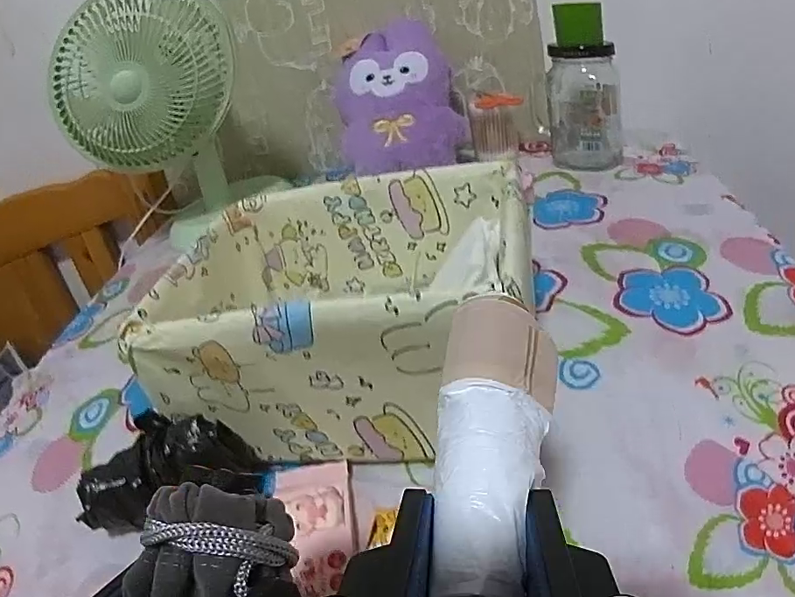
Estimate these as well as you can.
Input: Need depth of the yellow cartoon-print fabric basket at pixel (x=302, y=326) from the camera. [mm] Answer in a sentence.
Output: The yellow cartoon-print fabric basket at pixel (x=302, y=326) has a depth from the camera of 212 mm.
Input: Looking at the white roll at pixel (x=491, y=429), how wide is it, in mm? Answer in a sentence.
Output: The width of the white roll at pixel (x=491, y=429) is 22 mm.
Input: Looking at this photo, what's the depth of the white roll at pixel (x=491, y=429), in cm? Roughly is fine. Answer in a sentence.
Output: In this image, the depth of the white roll at pixel (x=491, y=429) is roughly 13 cm.
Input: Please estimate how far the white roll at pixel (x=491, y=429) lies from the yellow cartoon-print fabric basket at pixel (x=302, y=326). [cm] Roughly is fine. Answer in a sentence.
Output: From the white roll at pixel (x=491, y=429) to the yellow cartoon-print fabric basket at pixel (x=302, y=326) it is 12 cm.
